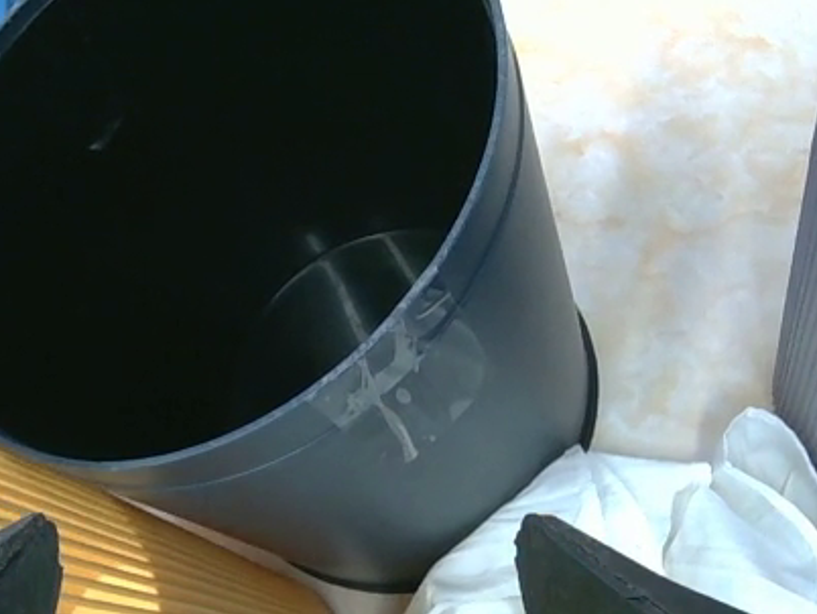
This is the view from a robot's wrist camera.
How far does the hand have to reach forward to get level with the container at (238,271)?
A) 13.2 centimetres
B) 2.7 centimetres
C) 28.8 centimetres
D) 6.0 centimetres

C)

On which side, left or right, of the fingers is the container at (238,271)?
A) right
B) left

B)

